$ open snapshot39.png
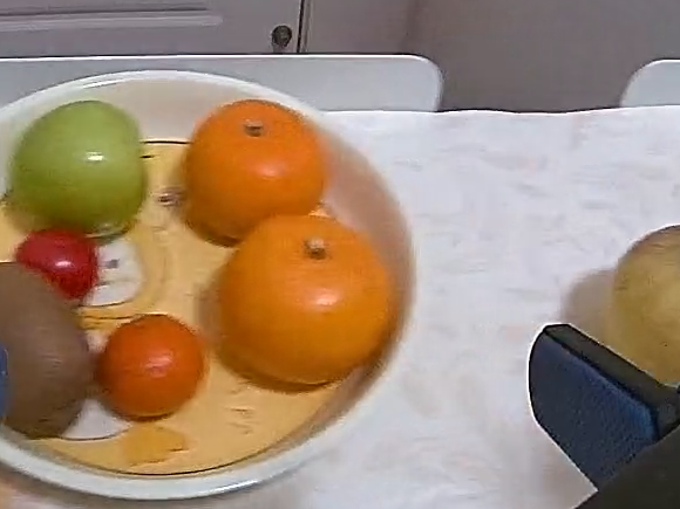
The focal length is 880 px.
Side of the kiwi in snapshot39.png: left.
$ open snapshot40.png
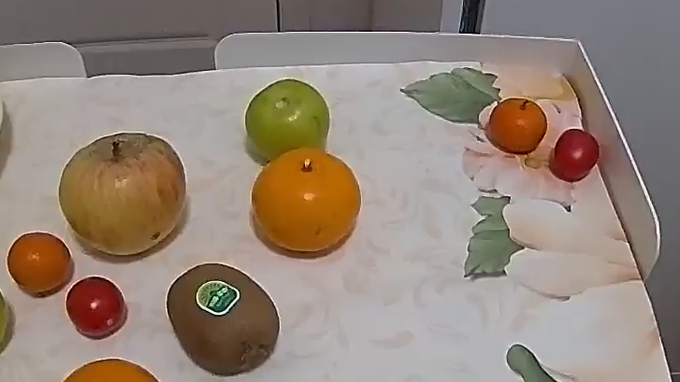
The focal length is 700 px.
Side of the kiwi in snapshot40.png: left.
